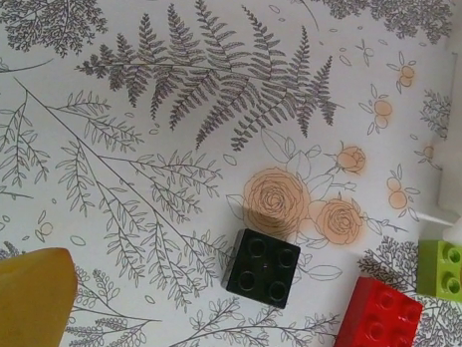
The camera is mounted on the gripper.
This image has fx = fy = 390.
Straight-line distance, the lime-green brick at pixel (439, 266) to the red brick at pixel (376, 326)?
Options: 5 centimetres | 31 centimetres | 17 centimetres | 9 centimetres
5 centimetres

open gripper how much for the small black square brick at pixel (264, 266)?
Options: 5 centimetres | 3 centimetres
3 centimetres

